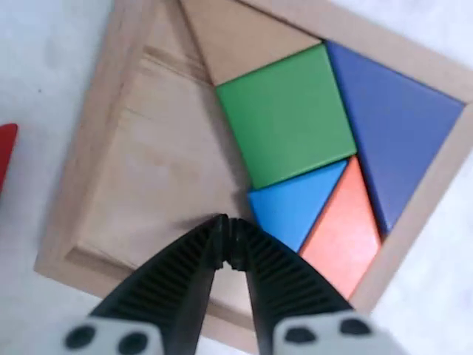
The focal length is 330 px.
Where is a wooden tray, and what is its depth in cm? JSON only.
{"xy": [153, 166], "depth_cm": 11.4}
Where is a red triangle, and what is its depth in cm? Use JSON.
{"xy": [342, 244], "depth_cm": 11.1}
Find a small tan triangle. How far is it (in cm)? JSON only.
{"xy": [240, 40], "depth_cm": 10.0}
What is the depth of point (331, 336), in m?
0.072
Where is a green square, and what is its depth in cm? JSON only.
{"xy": [284, 111], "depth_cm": 10.1}
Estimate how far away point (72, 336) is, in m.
0.072
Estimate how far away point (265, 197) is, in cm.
10.7
